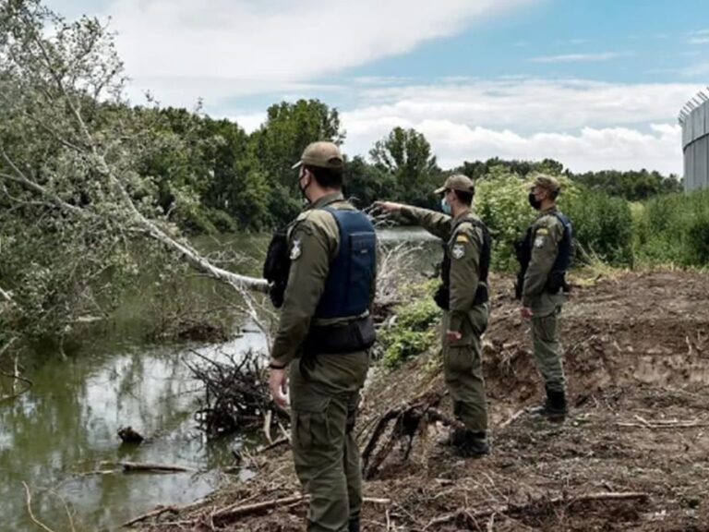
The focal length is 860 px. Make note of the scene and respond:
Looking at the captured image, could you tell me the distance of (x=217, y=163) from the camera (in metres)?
34.5

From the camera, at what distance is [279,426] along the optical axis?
8397mm

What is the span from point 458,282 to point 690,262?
7048mm

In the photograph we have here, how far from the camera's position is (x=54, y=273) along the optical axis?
11091 mm

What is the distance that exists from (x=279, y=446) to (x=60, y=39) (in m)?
6.87

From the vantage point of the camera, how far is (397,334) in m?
10.2

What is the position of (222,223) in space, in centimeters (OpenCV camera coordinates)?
(-389, -123, 2546)

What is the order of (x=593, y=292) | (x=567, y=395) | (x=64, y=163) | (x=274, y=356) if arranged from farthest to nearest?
(x=64, y=163) > (x=593, y=292) > (x=567, y=395) > (x=274, y=356)

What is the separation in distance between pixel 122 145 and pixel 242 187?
21239 mm

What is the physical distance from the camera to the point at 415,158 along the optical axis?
55.4m

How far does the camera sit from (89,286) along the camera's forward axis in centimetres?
1158

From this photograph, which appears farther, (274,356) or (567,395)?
(567,395)

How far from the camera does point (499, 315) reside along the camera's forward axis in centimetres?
885

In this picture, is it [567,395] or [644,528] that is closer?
[644,528]

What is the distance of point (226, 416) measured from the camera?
8.99m

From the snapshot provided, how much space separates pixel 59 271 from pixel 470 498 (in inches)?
316

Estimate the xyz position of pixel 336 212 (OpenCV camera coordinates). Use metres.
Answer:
(-0.08, -0.23, 3.71)

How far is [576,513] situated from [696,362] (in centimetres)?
369

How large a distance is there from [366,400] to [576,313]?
7.32 feet

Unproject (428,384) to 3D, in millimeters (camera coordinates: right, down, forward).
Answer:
(656, 1046, 7615)

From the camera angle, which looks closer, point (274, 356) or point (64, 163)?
point (274, 356)

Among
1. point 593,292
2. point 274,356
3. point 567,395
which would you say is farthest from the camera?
point 593,292

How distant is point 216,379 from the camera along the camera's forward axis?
9.29 meters
